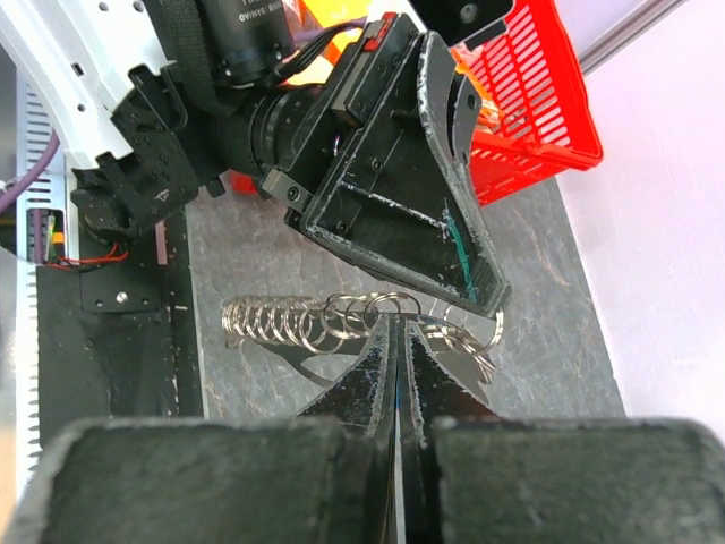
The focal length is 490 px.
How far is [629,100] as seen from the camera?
2.729 feet

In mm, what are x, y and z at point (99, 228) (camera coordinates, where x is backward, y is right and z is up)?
(-488, -251, 42)

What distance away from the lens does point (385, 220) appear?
0.20 metres

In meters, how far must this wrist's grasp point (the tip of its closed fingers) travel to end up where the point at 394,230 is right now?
0.06

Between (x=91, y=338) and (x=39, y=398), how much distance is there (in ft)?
0.21

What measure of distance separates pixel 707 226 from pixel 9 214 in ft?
2.99

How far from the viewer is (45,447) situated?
17.48 inches

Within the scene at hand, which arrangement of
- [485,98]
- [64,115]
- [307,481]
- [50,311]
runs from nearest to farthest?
[307,481] → [64,115] → [50,311] → [485,98]

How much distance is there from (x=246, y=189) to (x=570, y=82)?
44.7 centimetres

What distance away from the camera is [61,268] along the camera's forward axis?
492 millimetres

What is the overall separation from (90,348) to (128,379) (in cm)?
4.5

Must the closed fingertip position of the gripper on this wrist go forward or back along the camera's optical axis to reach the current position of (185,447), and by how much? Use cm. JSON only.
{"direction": "back", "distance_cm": 11.5}

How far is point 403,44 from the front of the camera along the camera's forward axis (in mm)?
206

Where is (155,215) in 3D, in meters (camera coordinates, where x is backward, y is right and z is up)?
(-0.431, -0.175, 0.048)

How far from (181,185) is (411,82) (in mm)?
183

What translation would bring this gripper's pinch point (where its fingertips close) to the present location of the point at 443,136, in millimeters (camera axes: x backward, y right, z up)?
(-47, 22, 73)

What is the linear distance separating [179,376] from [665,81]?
85.8cm

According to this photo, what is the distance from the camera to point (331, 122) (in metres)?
0.21

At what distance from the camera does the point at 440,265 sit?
6.97 inches

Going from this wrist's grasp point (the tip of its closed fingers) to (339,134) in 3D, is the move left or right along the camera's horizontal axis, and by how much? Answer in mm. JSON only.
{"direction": "left", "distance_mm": 20}

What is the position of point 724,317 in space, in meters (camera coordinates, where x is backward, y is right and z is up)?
(-0.707, 0.562, -0.071)

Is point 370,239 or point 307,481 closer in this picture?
point 307,481

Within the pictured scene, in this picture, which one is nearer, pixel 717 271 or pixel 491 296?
pixel 491 296

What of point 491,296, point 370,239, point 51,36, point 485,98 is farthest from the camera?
point 485,98

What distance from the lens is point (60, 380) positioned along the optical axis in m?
0.46

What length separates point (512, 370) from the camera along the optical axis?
73.5 cm
